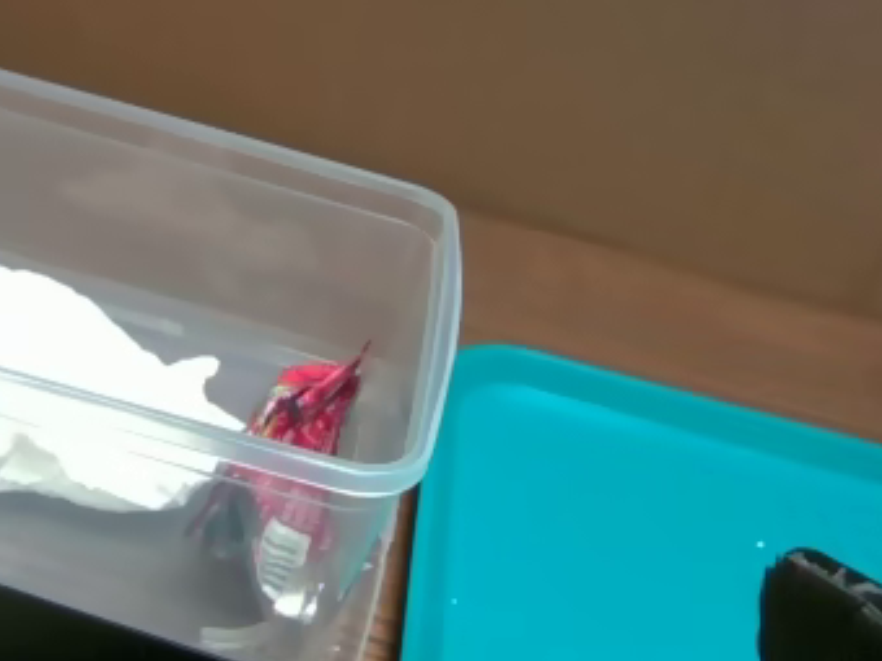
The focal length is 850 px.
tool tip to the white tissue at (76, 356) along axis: 0.20 metres
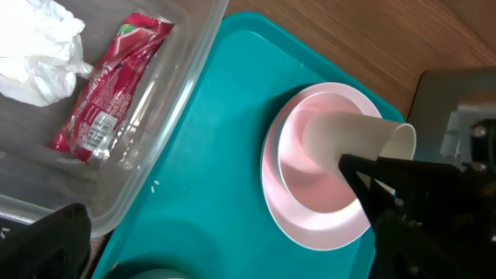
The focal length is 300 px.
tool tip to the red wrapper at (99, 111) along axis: 0.15 metres
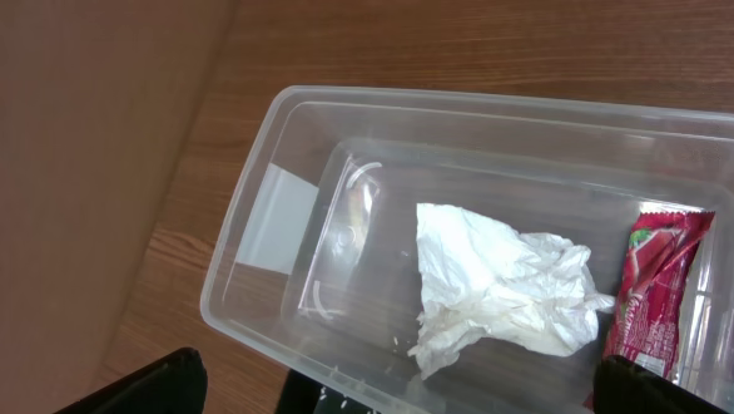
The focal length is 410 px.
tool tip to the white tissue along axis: 0.15 metres
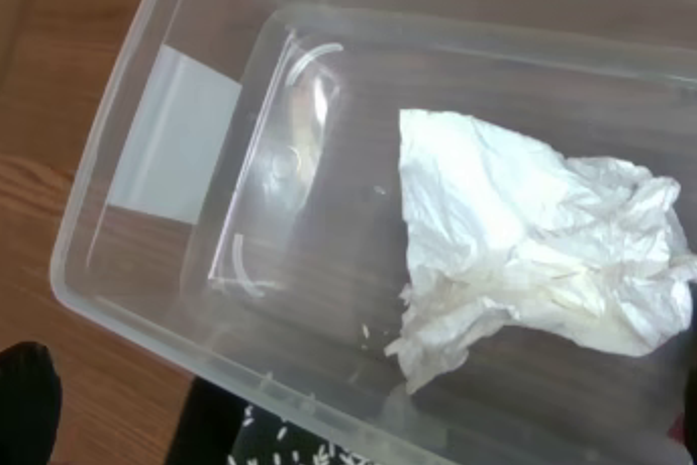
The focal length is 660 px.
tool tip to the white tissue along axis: 0.15 metres
